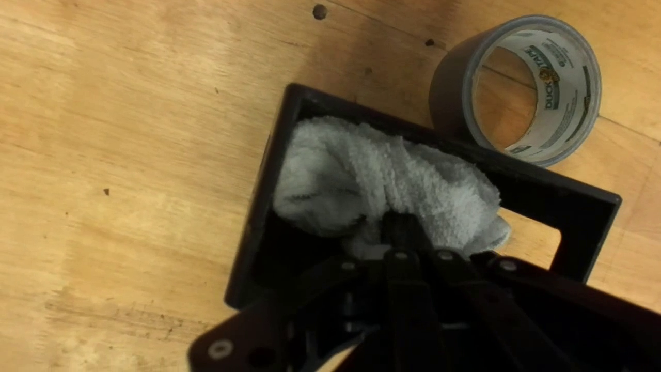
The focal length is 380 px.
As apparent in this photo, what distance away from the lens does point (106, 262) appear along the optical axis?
0.249 meters

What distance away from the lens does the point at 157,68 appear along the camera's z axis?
0.772ft

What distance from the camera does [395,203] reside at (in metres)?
0.163

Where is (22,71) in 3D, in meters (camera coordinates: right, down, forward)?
(-0.183, -0.069, 0.224)

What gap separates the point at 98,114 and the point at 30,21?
6.1cm

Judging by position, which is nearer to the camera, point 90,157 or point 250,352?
point 250,352

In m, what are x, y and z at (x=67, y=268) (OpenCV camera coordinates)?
(-0.171, 0.052, 0.245)

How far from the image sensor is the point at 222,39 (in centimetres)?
23.9

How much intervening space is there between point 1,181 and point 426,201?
252mm

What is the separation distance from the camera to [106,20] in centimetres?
22.6

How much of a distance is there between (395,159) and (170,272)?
17.9cm

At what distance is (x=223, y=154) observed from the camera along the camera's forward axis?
0.250 m

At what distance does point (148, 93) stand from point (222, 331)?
0.194 m

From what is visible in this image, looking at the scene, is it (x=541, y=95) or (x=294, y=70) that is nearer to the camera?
(x=294, y=70)

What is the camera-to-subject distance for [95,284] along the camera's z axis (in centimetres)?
25.0

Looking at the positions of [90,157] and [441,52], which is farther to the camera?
[441,52]

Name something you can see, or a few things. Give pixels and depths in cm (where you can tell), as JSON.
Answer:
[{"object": "towel", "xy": [384, 170], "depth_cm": 16.4}, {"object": "box", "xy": [261, 206]}]

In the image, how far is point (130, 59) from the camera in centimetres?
23.2
